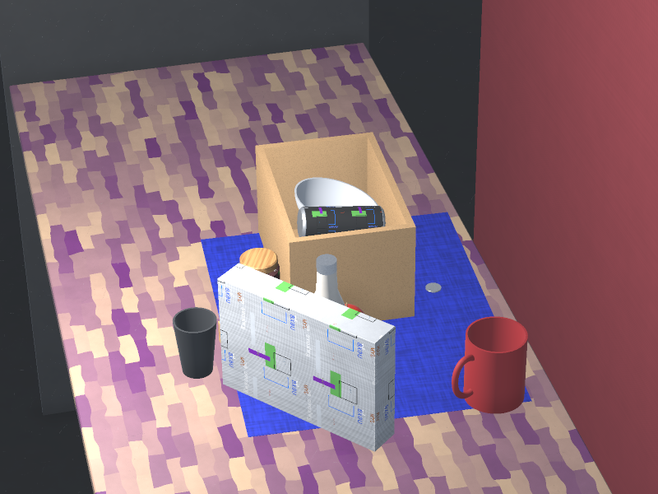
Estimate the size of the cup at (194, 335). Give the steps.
Real size ≈ 10.8 cm
Opposite edges: (194, 307), (194, 378)
Size in the image = 378 − 307 = 71 px
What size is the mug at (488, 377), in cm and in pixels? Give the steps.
Real size ≈ 14.3 cm
Opposite edges: (486, 412), (492, 317)
Size in the image = √((492 − 486)² + (412 − 317)²) = 95 px
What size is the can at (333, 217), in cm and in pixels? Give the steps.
Real size ≈ 13.8 cm
Opposite edges: (297, 222), (383, 212)
Size in the image = √((383 − 297)² + (222 − 212)²) = 87 px
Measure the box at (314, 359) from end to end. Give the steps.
Real size ≈ 28.9 cm
Opposite edges: (219, 321), (394, 392)
Size in the image = √((394 − 219)² + (392 − 321)²) = 189 px
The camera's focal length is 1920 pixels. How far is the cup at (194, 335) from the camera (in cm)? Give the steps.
Distance from the camera = focal length × real size ÷ size in the image = 1920 × 10.8 ÷ 71 = 292.1 cm
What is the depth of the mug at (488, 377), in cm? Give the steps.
Distance from the camera = focal length × real size ÷ size in the image = 1920 × 14.3 ÷ 95 = 289.0 cm
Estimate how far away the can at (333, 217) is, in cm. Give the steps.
Distance from the camera = focal length × real size ÷ size in the image = 1920 × 13.8 ÷ 87 = 304.6 cm
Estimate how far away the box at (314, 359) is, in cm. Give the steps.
Distance from the camera = focal length × real size ÷ size in the image = 1920 × 28.9 ÷ 189 = 293.6 cm
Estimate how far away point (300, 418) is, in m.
2.86
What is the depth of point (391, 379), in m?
2.76
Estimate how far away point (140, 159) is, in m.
3.49
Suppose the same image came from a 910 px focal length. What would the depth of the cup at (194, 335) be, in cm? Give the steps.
Distance from the camera = focal length × real size ÷ size in the image = 910 × 10.8 ÷ 71 = 138.4 cm
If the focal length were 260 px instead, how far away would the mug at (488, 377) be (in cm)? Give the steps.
Distance from the camera = focal length × real size ÷ size in the image = 260 × 14.3 ÷ 95 = 39.1 cm
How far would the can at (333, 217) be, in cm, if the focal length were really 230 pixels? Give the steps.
Distance from the camera = focal length × real size ÷ size in the image = 230 × 13.8 ÷ 87 = 36.5 cm
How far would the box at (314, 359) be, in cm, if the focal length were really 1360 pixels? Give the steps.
Distance from the camera = focal length × real size ÷ size in the image = 1360 × 28.9 ÷ 189 = 208.0 cm
